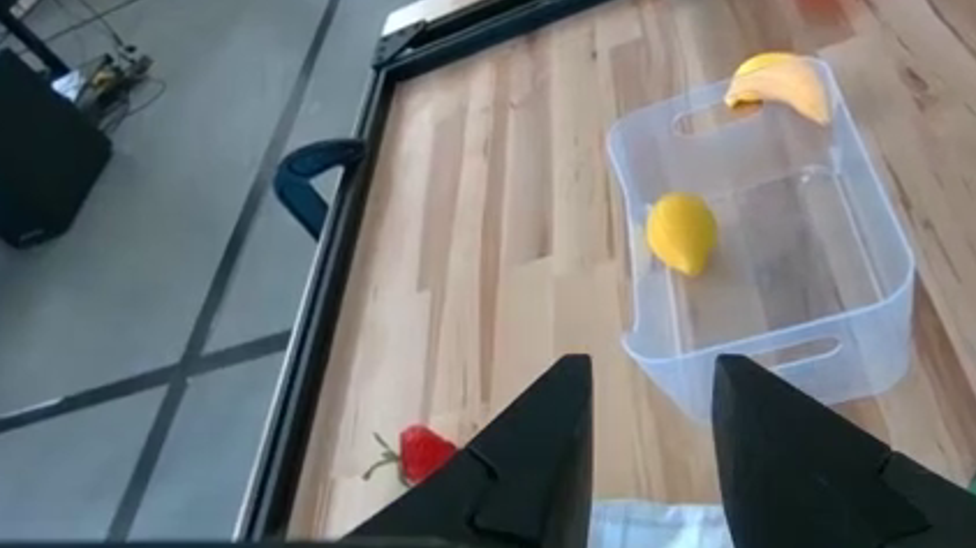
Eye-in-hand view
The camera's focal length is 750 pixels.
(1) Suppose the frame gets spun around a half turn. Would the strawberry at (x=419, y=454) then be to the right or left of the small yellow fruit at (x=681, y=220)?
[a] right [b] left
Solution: a
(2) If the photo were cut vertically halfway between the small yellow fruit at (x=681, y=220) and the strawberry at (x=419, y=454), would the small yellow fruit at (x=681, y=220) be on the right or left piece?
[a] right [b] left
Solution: a
